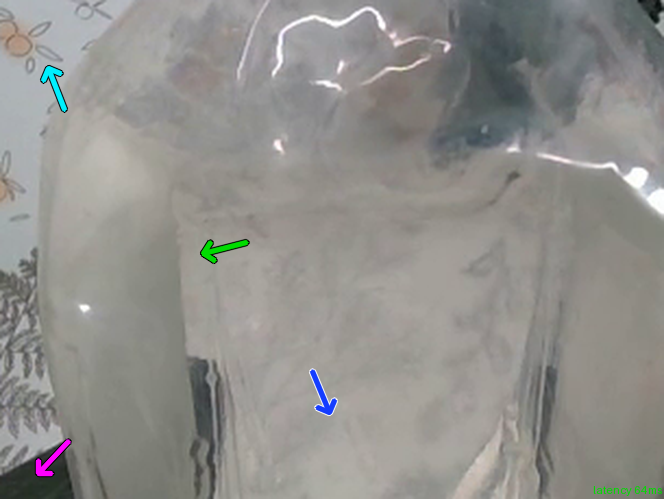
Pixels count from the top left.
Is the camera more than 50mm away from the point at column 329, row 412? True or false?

true

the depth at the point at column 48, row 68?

346mm

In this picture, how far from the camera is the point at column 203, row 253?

70mm

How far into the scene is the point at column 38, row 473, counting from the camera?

96mm

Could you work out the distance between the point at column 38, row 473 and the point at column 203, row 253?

43mm

